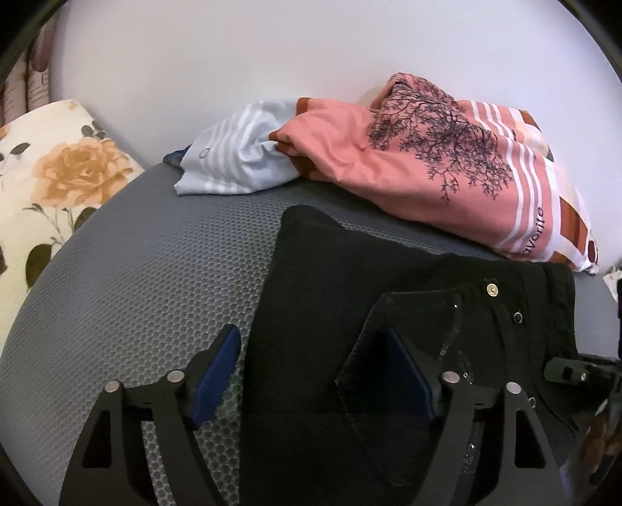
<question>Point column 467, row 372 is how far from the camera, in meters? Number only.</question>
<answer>0.103</answer>
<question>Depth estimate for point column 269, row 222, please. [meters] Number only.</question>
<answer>0.226</answer>
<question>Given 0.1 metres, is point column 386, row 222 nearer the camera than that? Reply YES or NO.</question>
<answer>NO</answer>
